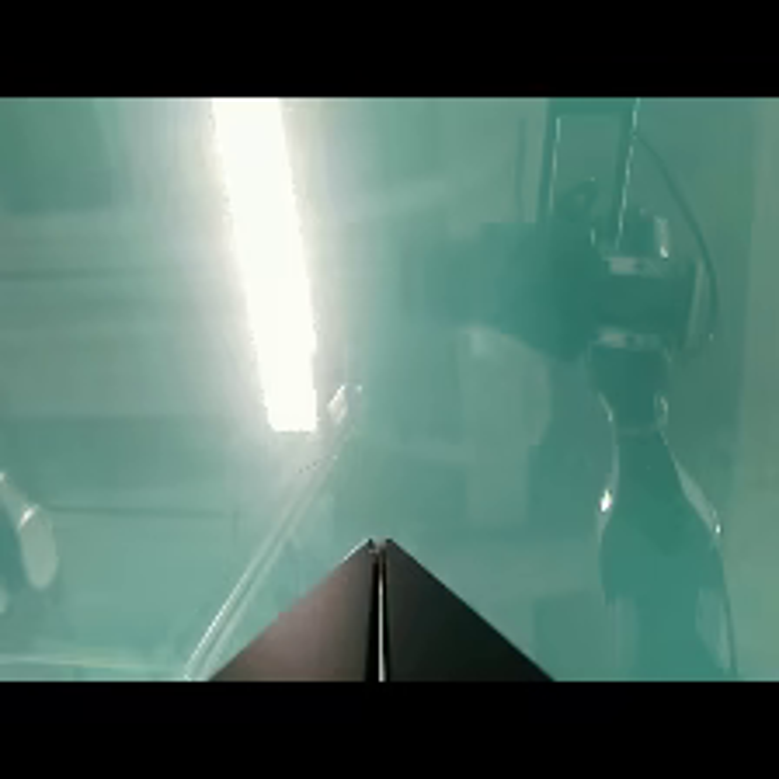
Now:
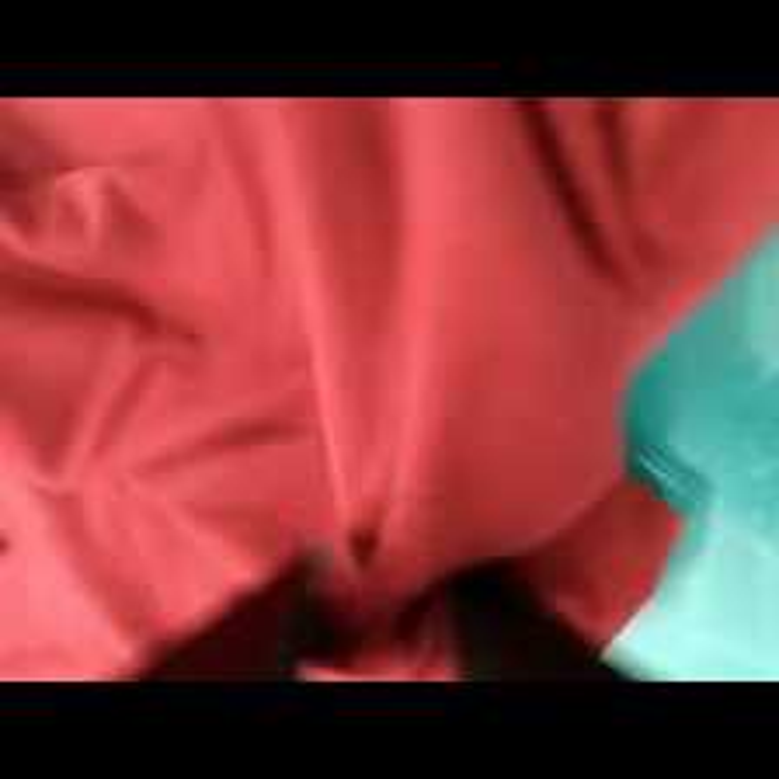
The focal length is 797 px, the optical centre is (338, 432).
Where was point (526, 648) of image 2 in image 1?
on the gripper
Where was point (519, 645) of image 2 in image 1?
on the gripper
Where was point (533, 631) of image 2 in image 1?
on the gripper
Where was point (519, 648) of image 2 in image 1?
on the gripper
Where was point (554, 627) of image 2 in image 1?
on the gripper
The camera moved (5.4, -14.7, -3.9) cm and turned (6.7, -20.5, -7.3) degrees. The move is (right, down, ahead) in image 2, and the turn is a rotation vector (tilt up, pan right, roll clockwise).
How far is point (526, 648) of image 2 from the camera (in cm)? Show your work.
In image 1: it moves with the camera, so can't triangulate
Depth ≈ 11.3 cm
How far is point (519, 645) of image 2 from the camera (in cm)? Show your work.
In image 1: it moves with the camera, so can't triangulate
Depth ≈ 11.4 cm
